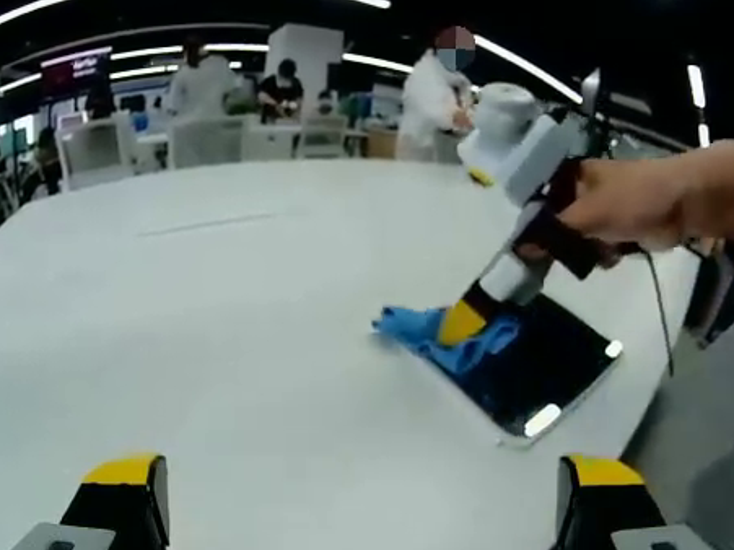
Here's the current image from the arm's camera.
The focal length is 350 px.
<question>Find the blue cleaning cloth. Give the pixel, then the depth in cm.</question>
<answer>420,329, 27.8 cm</answer>
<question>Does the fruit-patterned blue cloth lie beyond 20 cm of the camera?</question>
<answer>No fruit-patterned blue cloth in view</answer>
